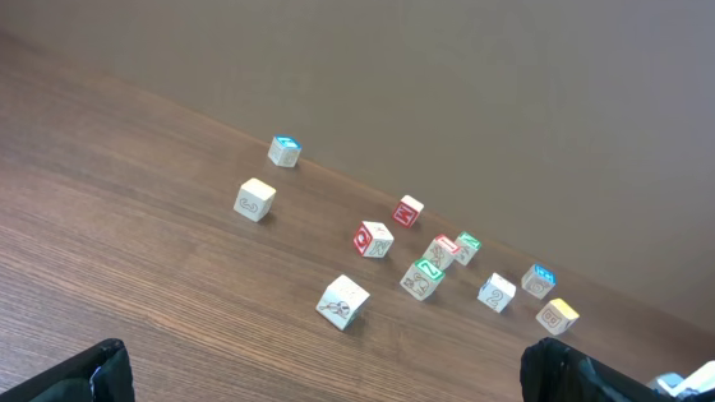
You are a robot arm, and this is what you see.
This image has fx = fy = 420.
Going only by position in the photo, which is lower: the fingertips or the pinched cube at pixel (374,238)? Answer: the fingertips
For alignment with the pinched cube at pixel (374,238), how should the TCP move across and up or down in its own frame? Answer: 1.7 inches to the right, 5.9 inches down
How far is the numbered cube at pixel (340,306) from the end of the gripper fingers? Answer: ~10.0 inches
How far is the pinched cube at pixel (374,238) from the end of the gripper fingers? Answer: ~14.1 inches
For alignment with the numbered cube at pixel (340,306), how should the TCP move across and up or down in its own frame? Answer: 0.2 inches to the right, 5.9 inches down
